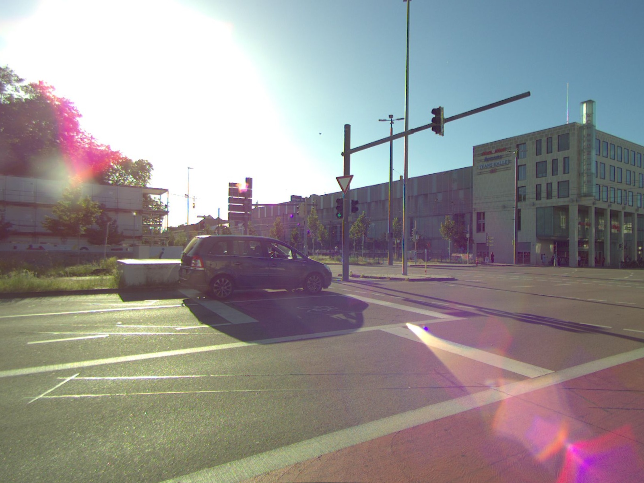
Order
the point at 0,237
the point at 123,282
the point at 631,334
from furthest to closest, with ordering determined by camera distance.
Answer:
the point at 0,237 > the point at 123,282 > the point at 631,334

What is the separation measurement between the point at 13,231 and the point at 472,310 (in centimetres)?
4633

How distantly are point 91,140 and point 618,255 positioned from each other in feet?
274

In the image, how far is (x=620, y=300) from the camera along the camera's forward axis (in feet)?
35.4

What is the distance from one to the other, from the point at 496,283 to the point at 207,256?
1130 centimetres

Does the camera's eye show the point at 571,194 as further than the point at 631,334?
Yes

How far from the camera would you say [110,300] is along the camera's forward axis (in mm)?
8993

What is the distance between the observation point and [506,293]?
1217 centimetres

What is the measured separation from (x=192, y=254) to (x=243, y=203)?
2355cm

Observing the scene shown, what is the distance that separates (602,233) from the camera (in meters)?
65.0

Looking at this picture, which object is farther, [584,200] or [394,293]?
[584,200]

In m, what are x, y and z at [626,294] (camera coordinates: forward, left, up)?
(12.66, -9.82, -1.63)

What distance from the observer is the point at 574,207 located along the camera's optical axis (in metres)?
60.0

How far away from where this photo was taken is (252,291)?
1110cm

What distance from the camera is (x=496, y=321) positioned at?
766 centimetres

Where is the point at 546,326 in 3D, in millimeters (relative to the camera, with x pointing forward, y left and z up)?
(7302, -4173, -1522)

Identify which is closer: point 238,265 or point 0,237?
point 238,265

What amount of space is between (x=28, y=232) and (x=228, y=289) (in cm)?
3989

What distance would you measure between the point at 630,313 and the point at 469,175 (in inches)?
2760

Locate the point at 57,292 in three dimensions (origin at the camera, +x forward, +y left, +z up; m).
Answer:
(10.23, 6.79, -1.26)

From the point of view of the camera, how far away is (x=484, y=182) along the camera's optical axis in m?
71.7

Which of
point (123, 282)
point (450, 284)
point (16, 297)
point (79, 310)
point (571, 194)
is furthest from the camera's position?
point (571, 194)

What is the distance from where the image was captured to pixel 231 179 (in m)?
32.8
